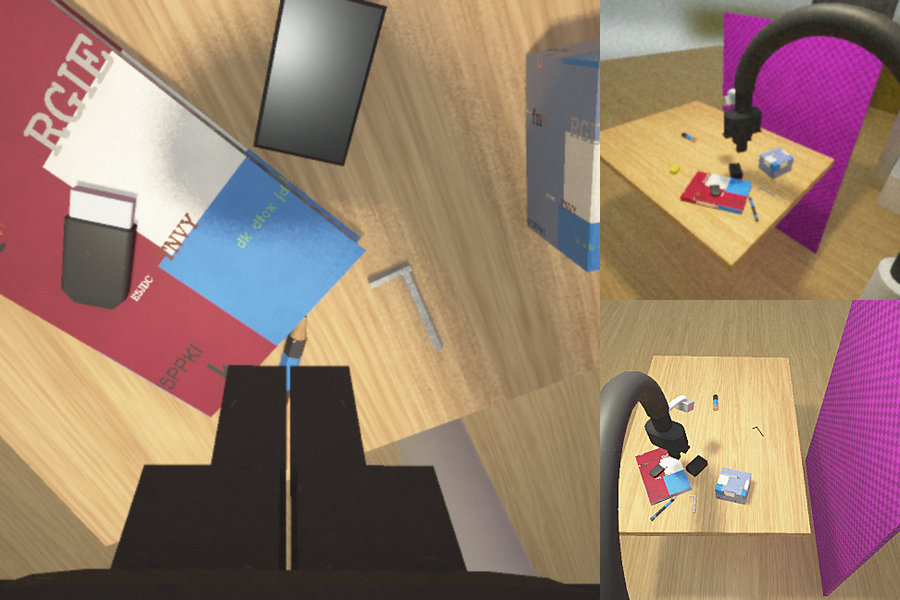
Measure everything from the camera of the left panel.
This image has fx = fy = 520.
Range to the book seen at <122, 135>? 0.200 metres.
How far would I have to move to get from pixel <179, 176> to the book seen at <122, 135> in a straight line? 0.026 metres.
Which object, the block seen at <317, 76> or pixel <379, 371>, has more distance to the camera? Pixel <379, 371>.
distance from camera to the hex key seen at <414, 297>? 0.251 metres.
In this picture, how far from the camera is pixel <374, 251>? 0.245 metres.
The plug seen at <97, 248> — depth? 0.208 metres.
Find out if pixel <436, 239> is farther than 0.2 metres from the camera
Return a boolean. True
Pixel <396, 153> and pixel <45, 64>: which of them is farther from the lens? Pixel <396, 153>.
